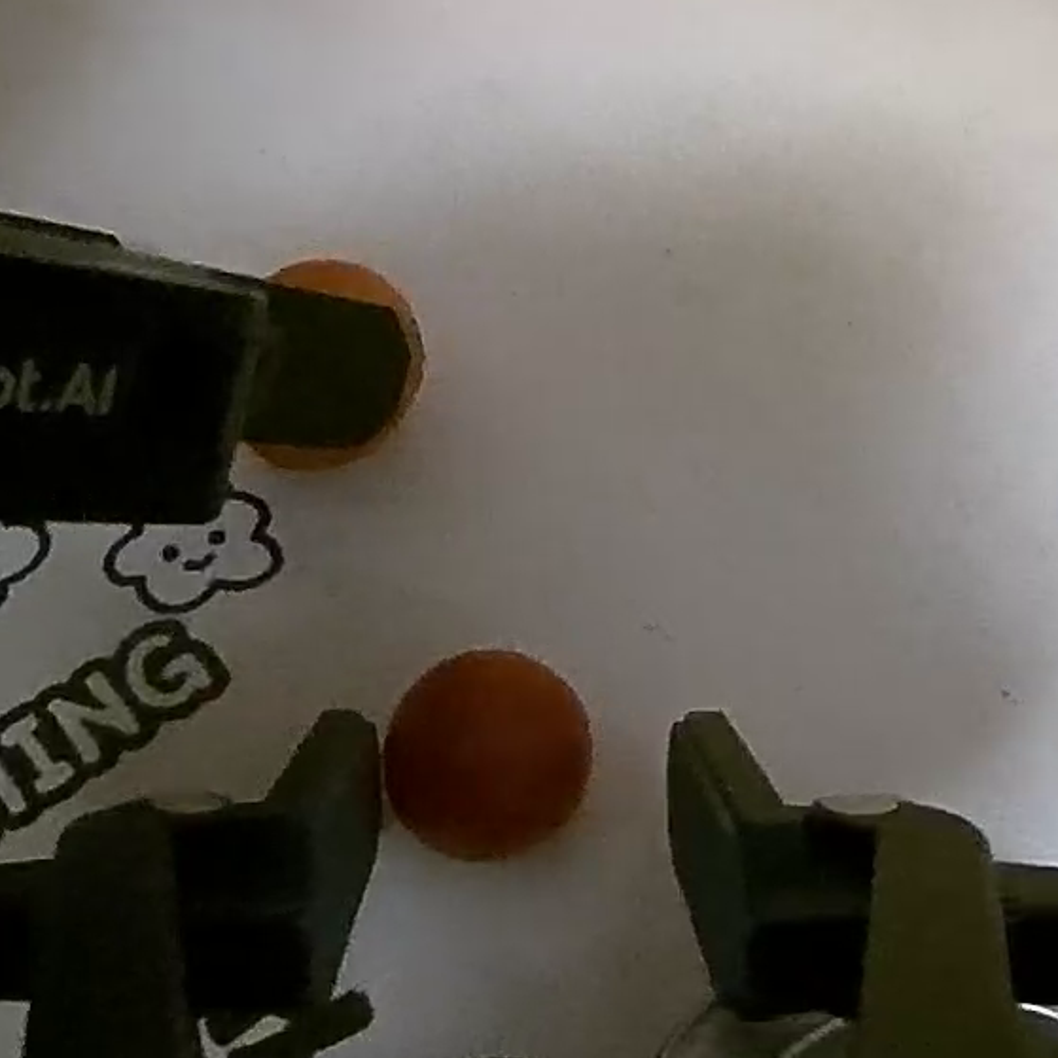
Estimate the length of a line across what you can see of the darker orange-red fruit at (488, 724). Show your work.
True span ~ 2.5 cm
Edges: (488, 650), (488, 862)
Span in the image = 862 - 650 = 212 px
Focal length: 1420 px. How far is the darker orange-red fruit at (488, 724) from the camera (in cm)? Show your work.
Distance from the camera = focal length * true span / span in the image = 1420 * 2.5 / 212 = 16.7 cm
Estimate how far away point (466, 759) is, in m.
0.158
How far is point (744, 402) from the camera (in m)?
0.217
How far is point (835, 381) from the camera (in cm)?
22.1
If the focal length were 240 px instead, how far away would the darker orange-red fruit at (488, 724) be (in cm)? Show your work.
Distance from the camera = focal length * true span / span in the image = 240 * 2.5 / 212 = 2.8 cm
